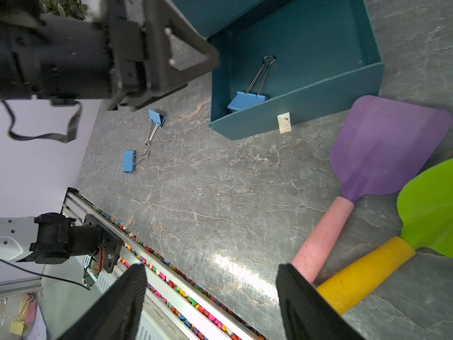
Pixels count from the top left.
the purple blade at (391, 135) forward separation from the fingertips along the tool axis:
4.7 inches
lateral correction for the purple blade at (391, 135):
right
